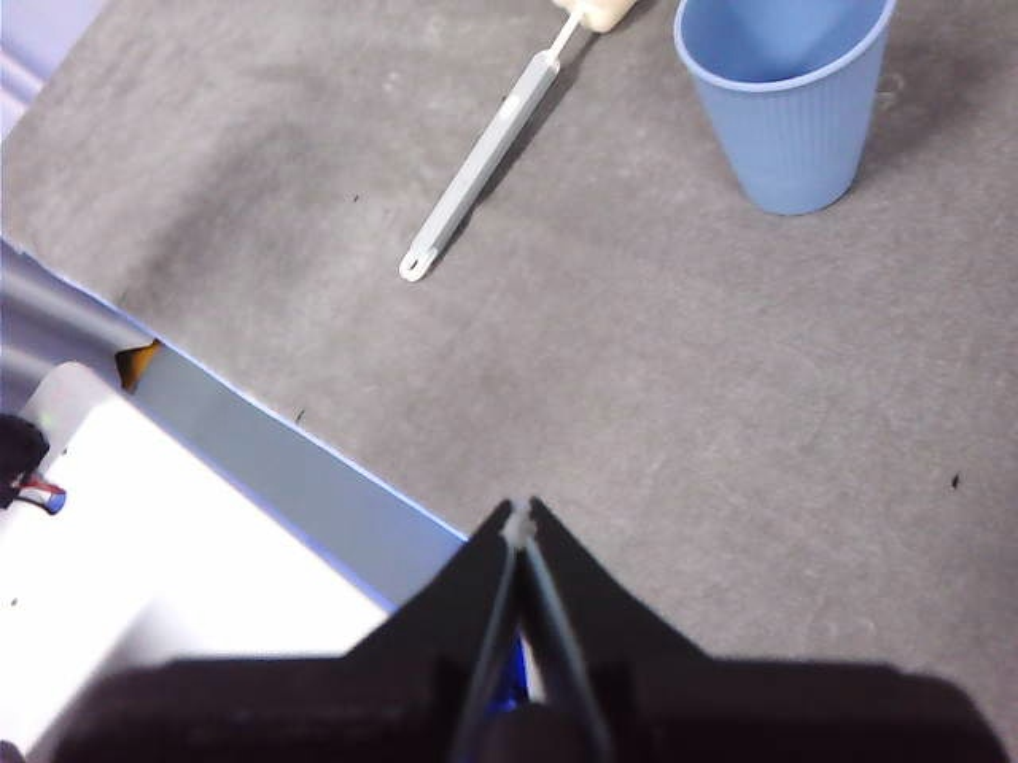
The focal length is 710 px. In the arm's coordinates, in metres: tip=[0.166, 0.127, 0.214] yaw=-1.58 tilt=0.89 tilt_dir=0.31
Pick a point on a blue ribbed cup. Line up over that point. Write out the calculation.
Blue ribbed cup: at (789, 86)
Spot straight below the gripper: (690, 645)
Gap right in the picture ≈ 0.070 m
Gap up in the picture ≈ 0.182 m
Picture right, in the arm's axes = (cos(yaw), sin(yaw)) = (cos(-1.58), sin(-1.58)) = (-0.009, -1.000)
Picture up, in the arm's axes = (-sin(yaw), cos(yaw)) = (1.000, -0.009)
Move = gap right * picture right + gap up * picture up = 0.070 * (-0.009, -1.000) + 0.182 * (1.000, -0.009) = (0.181, -0.072) m
Goal = tip + move = (0.166, 0.127) + (0.181, -0.072) = (0.347, 0.055) m
Length of the move = sqrt(0.181^2 + (-0.072)^2) = 0.195 m
Lined up to begin with (within 0.02 m)? 0.195 >= 0.02, so no
